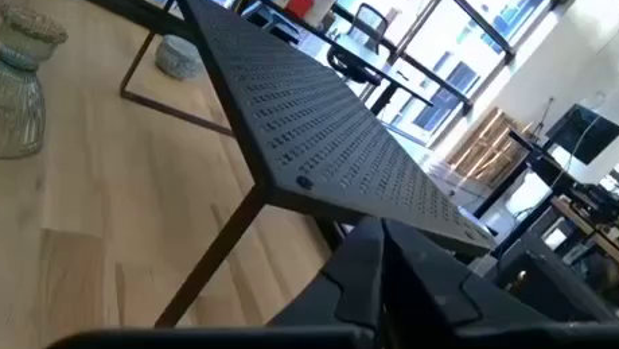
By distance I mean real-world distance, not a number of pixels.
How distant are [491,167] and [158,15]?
4.26 metres

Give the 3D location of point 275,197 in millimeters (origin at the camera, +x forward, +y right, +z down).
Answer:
(215, -16, 11)

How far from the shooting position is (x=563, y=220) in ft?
9.36

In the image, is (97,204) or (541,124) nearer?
(97,204)

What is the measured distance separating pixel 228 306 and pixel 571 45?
4612 millimetres

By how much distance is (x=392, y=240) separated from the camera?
0.09 meters

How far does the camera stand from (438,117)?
418.2cm

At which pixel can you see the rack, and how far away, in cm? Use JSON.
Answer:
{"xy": [310, 117], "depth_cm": 33.0}

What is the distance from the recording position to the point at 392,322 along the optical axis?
8.7 cm

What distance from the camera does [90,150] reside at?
38.3cm

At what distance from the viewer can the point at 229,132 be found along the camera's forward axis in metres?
0.57

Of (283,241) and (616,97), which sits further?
(616,97)

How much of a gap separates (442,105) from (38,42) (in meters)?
4.12

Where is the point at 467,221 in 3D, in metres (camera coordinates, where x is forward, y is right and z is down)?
(0.360, 0.133, 0.040)

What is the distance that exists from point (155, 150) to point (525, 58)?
428.9 cm

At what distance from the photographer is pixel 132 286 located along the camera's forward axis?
0.978ft

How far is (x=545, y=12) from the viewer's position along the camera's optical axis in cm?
381.1

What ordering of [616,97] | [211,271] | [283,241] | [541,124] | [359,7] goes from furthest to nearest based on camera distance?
[541,124], [616,97], [359,7], [283,241], [211,271]
